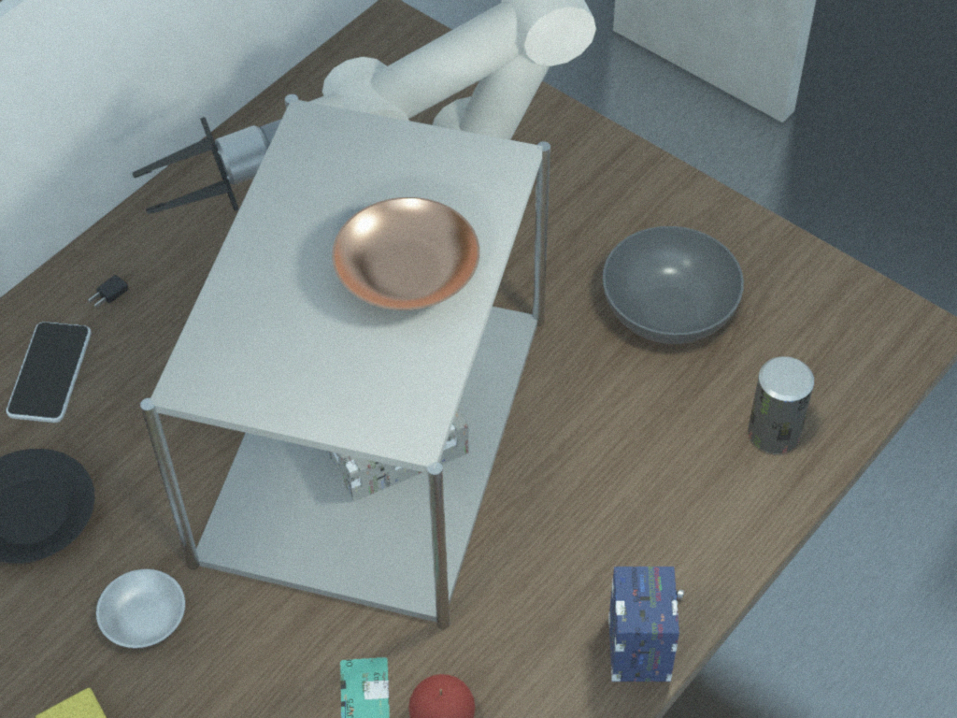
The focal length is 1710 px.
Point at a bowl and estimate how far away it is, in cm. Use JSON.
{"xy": [140, 608], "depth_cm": 200.4}
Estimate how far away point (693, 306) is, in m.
2.266
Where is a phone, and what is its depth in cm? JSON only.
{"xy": [49, 372], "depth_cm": 220.5}
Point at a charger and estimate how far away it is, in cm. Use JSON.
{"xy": [110, 290], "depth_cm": 227.6}
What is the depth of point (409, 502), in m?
2.078
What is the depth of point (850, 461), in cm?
212.2
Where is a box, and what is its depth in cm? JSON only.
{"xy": [643, 624], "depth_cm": 185.8}
